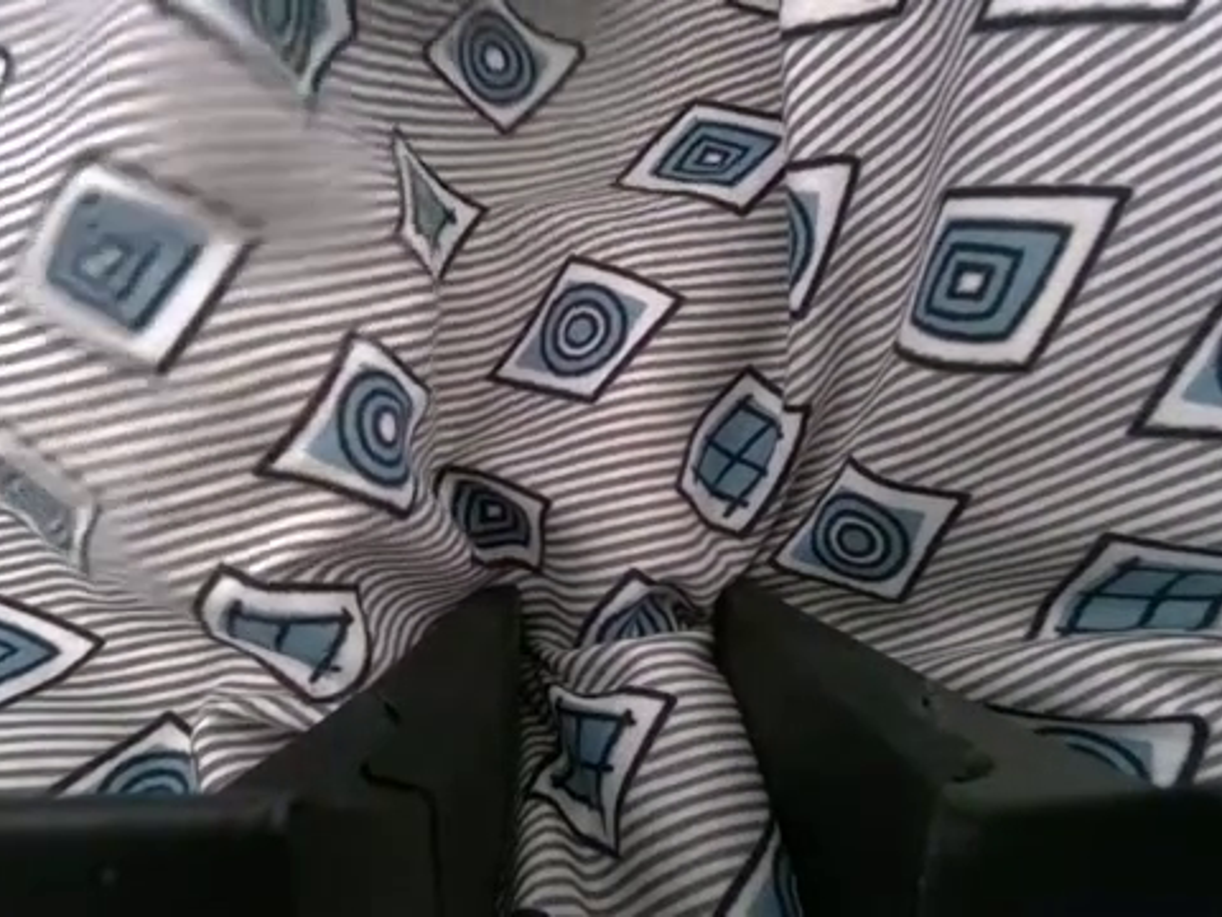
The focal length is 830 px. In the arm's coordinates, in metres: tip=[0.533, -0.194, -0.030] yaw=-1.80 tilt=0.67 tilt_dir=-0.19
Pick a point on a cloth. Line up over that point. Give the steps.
Cloth: at (288, 317)
Where the gripper would land: (617, 610)
Offset right in the image ≈ -0.038 m
Offset up in the image ≈ 0.029 m
Image right, in the arm's axes = (cos(yaw), sin(yaw)) = (cos(-1.80), sin(-1.80)) = (-0.227, -0.974)
Image up, in the arm's axes = (-sin(yaw), cos(yaw)) = (0.974, -0.227)
Move = offset right * image right + offset up * image up = -0.038 * (-0.227, -0.974) + 0.029 * (0.974, -0.227) = (0.037, 0.030) m
New position = tip + move = (0.533, -0.194) + (0.037, 0.030) = (0.570, -0.164) m
Length of the move = sqrt(0.037^2 + 0.030^2) = 0.048 m
Lined up before the move (within 0.02 m)? 0.048 >= 0.02, so no
